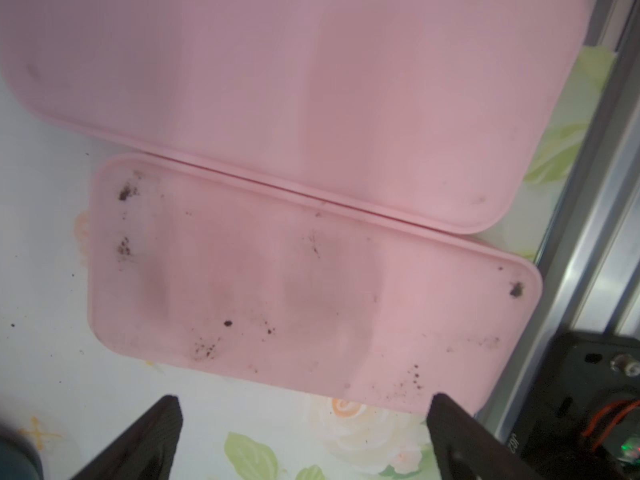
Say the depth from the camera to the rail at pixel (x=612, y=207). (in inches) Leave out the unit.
5.8
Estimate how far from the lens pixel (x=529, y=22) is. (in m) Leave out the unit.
0.099
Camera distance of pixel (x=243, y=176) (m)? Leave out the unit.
0.102
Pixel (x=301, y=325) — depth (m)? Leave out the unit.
0.122
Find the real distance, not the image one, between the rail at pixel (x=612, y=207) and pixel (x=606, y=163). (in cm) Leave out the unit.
2.2
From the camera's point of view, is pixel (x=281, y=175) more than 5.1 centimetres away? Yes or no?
yes
